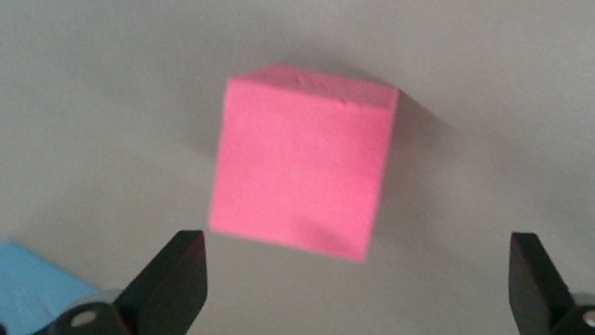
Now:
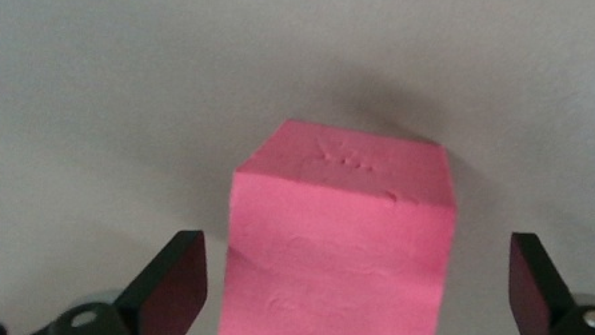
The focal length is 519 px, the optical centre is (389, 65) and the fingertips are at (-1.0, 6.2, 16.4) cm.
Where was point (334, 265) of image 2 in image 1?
[299, 149]
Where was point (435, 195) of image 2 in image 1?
[376, 102]
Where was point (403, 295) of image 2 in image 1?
[349, 173]
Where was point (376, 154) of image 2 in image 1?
[341, 85]
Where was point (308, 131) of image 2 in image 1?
[290, 69]
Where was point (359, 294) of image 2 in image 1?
[316, 171]
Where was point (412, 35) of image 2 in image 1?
out of view
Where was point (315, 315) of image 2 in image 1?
[282, 186]
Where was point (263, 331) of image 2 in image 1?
[243, 200]
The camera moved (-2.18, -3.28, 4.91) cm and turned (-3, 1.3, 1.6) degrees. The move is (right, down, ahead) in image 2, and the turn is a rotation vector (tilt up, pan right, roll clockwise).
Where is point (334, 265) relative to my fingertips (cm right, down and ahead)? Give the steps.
Match in image 1: (299, 149)
Lens distortion: small
Without the rotation = (299, 149) rotated by (3, -1.3, -1.6) degrees = (290, 124)
Parallax in y = 124 - 265 = -141 px
Pixels from centre = 124 - 65 = 59 px
Depth = (focal length · move down - pixels from centre · move ahead) / parallax = (519 · (-3.28) - 59 · 4.91) / (-141) = (-1702.32 - 289.69) / (-141) = -1992.01 / (-141) = 14.1 cm
Right of the camera = (x - centre x) · depth / focal length = (334 - 389) · 14.1 / 519 = -1.5 cm
Down from the camera = (y - centre y) · depth / focal length = (265 - 65) · 14.1 / 519 = 5.4 cm
From the fingertips = (right, down, depth) - fingertips = (-1.5, 5.4, 14.1) - (-1.0, 6.2, 16.4) = (-0.5, -0.8, -2.3) cm
Between the fingers? yes
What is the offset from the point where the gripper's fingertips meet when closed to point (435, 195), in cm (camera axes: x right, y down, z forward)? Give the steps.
Match in image 1: (376, 102)
Lens distortion: small
Without the rotation = (376, 102) rotated by (3, -1.3, -1.6) degrees = (365, 75)
Parallax in y = 75 - 195 = -120 px
Pixels from centre = 75 - 65 = 10 px
Depth = (focal length · move down - pixels from centre · move ahead) / parallax = (519 · (-3.28) - 10 · 4.91) / (-120) = (-1702.32 - 49.1) / (-120) = -1751.42 / (-120) = 14.6 cm
Right of the camera = (x - centre x) · depth / focal length = (435 - 389) · 14.6 / 519 = 1.3 cm
Down from the camera = (y - centre y) · depth / focal length = (195 - 65) · 14.6 / 519 = 3.7 cm
From the fingertips = (right, down, depth) - fingertips = (1.3, 3.7, 14.6) - (-1.0, 6.2, 16.4) = (2.3, -2.5, -1.8) cm
Between the fingers? no
